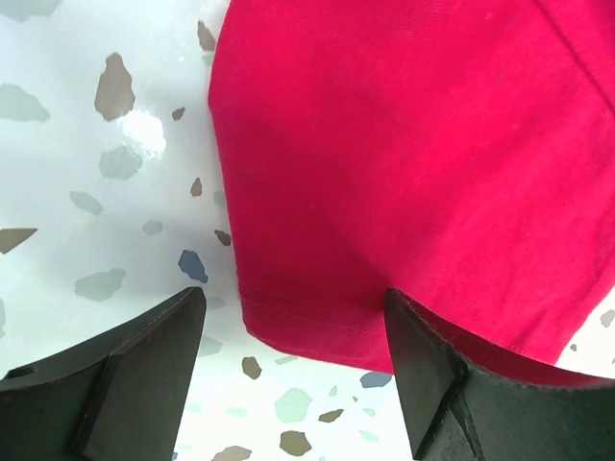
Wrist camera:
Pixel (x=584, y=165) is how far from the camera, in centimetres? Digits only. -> 14.9
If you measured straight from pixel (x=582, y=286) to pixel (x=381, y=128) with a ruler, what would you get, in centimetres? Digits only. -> 12.4
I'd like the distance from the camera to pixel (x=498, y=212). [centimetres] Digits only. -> 15.3
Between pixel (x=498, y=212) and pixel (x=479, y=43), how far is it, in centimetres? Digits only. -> 6.5
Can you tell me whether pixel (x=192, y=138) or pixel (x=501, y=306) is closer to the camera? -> pixel (x=192, y=138)
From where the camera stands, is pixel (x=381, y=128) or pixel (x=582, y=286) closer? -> pixel (x=381, y=128)
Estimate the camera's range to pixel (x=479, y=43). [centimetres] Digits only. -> 12.6
